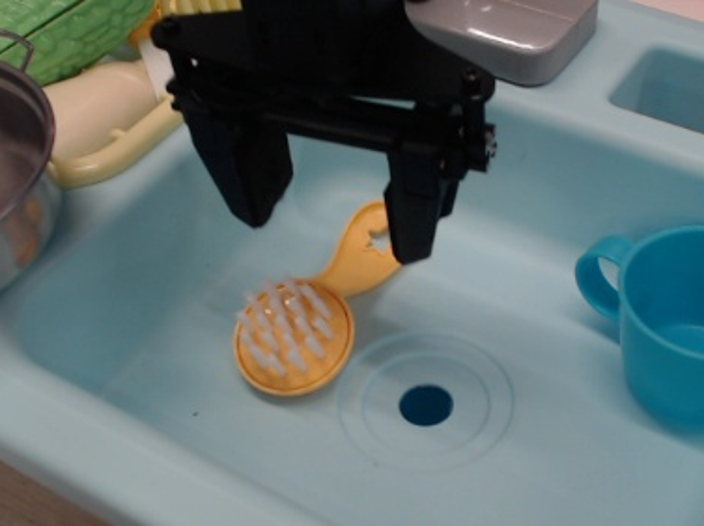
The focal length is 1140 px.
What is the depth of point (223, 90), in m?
0.33
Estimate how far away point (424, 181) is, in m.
0.32
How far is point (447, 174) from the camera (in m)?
0.32
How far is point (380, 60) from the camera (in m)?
0.31
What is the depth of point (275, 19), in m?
0.29
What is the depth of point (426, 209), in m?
0.33
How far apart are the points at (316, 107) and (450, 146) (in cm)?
4.2
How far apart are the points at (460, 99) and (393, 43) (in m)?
0.03
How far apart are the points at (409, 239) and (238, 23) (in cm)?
8.0
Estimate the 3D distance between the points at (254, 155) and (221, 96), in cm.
2.6
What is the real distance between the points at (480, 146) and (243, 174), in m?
0.08
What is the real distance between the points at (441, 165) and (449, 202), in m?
0.04
